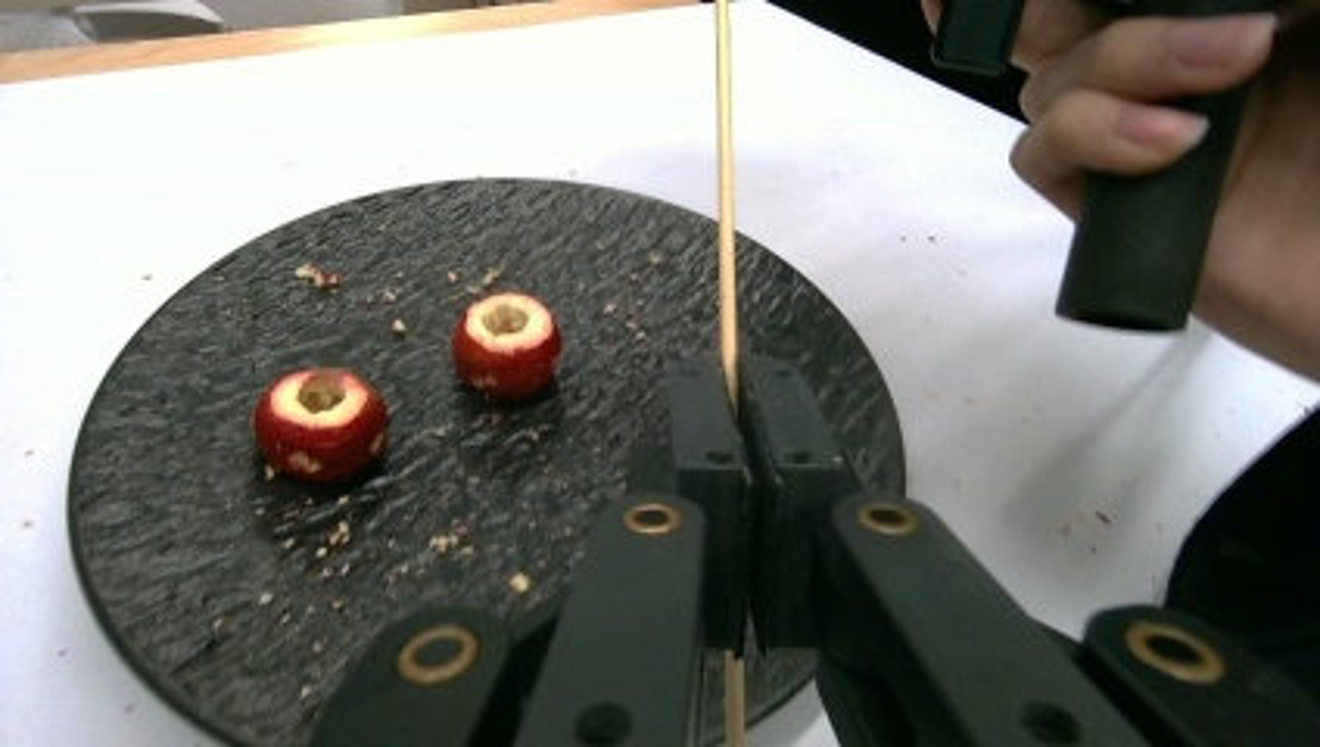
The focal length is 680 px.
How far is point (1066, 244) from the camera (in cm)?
32.9
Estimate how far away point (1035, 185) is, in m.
0.155
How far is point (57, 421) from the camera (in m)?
0.181
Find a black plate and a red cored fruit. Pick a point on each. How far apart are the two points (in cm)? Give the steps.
Black plate: at (250, 571), depth ≈ 14.3 cm
Red cored fruit: at (319, 418), depth ≈ 15.9 cm
Difference in the image plane ≈ 3.2 cm
Depth difference = 15.9 - 14.3 = 1.6 cm
Total distance = √(difference in the image plane² + depth difference²) = √(3.2² + 1.6²) = 3.6 cm
